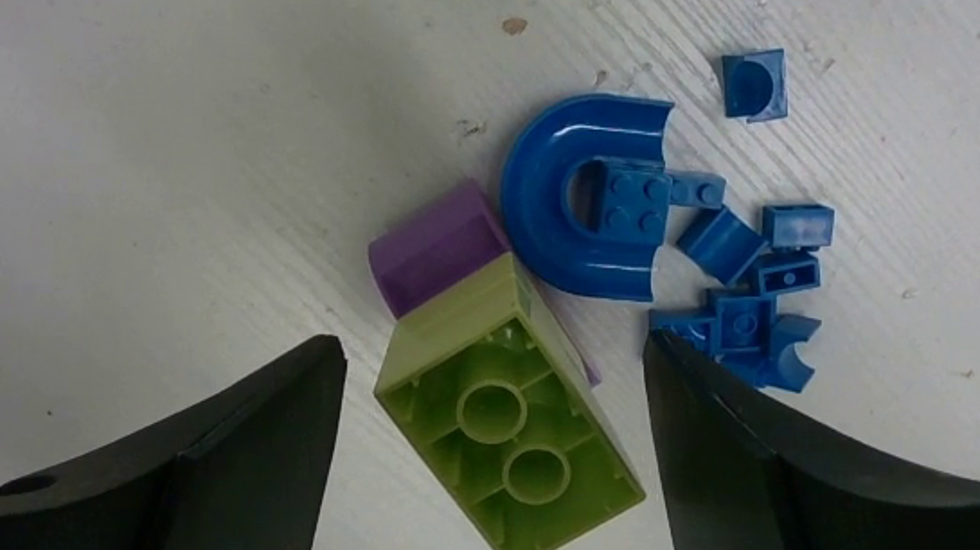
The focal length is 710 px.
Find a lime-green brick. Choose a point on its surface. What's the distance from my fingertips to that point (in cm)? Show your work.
Where the fingertips would meet: pixel (492, 347), depth: about 14.9 cm
Lime-green brick: pixel (484, 385), depth: about 13.0 cm
Forward = object depth - fingertip depth = 13.0 - 14.9 = -1.9 cm
Right of the fingertips: about -0.1 cm
Down from the fingertips: about 0.5 cm
Straight-line distance = sqrt(forward^2 + right^2 + down^2) = sqrt((-1.9)^2 + (-0.1)^2 + 0.5^2) = 2.0 cm
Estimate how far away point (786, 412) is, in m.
0.097
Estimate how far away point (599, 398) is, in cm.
19.9
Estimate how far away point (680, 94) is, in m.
0.177
